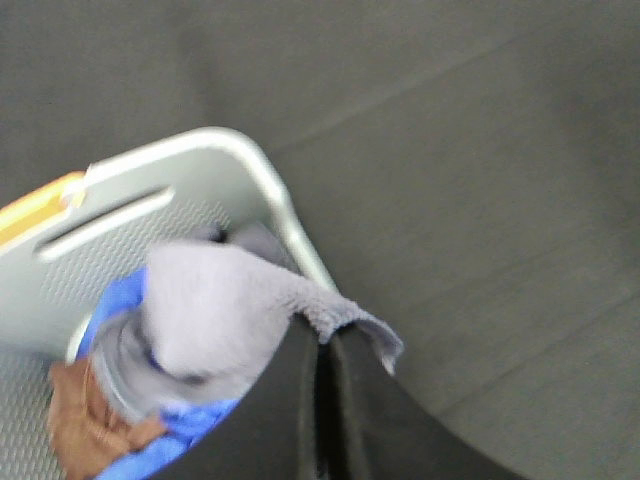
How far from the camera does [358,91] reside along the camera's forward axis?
600mm

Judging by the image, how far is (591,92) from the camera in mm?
579

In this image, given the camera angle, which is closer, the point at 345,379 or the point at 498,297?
the point at 345,379

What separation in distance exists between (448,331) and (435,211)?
12.8 centimetres

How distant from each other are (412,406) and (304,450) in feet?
0.068

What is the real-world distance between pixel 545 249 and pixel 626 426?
0.174 m

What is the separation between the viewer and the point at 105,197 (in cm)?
37.4

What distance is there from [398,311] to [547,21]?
1.361 feet

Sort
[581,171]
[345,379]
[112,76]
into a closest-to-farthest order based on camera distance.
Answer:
1. [345,379]
2. [581,171]
3. [112,76]

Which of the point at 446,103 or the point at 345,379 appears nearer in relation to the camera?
the point at 345,379

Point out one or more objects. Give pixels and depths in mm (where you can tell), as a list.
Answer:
- grey-lavender towel (215, 311)
- grey perforated basket (201, 145): 373 mm
- brown cloth (85, 421): 409 mm
- bright blue cloth (191, 431): 404 mm

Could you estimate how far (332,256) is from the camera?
525mm

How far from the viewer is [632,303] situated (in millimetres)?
488

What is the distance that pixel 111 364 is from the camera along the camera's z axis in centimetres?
40.8

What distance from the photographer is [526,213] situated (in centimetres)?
53.0

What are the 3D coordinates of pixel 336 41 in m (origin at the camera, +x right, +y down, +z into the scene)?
(0.023, -0.225, 0.631)

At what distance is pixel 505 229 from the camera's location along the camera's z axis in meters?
0.524

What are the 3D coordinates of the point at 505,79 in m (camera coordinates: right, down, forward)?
(0.224, -0.166, 0.593)
